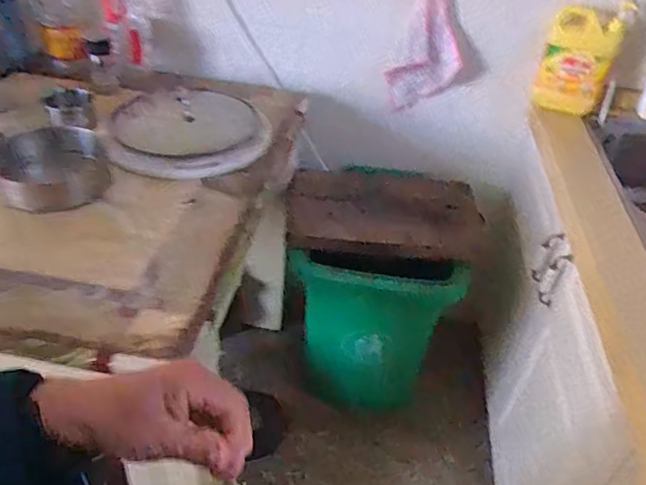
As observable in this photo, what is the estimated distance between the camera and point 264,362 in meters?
1.78

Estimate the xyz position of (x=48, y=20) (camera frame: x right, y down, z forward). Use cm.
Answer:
(-60.9, -49.3, 125.8)

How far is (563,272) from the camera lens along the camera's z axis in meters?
1.10

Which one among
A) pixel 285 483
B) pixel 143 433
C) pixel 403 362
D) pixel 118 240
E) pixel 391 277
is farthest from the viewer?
pixel 403 362

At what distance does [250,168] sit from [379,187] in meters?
0.42

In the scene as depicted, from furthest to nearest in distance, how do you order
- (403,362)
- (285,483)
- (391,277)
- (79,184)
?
(403,362), (285,483), (391,277), (79,184)

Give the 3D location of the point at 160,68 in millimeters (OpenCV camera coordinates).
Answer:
(-381, -409, 1328)

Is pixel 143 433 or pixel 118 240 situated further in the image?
pixel 118 240

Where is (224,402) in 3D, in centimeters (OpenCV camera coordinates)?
(-6.5, 10.5, 37.3)

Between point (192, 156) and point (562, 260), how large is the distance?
2.442 feet

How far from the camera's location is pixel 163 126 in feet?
3.73

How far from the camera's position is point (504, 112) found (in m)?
1.53

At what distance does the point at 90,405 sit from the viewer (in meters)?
0.37

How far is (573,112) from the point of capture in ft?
4.26

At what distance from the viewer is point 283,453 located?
145.6 centimetres

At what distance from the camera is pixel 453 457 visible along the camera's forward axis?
4.857 ft

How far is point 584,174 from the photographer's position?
108.5 cm

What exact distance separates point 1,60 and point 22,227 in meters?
0.53

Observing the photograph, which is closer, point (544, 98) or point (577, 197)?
point (577, 197)

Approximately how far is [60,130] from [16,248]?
0.26 metres

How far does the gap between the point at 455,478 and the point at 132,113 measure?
1165mm

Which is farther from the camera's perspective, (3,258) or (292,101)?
(292,101)

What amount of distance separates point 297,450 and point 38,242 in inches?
33.77
